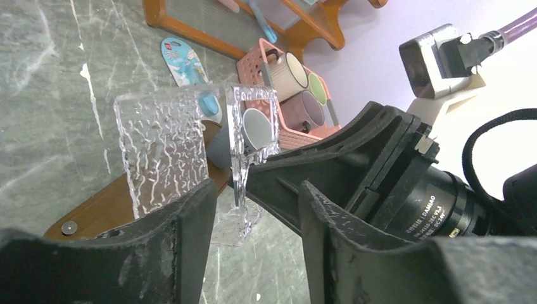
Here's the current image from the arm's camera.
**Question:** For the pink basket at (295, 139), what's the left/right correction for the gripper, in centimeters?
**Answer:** Right by 6.0cm

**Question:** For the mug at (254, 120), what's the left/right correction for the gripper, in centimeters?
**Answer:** Left by 1.5cm

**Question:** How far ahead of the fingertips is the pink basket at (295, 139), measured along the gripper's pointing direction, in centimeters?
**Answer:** 29.8cm

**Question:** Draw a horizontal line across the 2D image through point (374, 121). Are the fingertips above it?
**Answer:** No

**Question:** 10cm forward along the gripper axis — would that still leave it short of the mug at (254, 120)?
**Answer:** Yes

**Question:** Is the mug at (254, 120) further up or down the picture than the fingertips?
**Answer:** Up

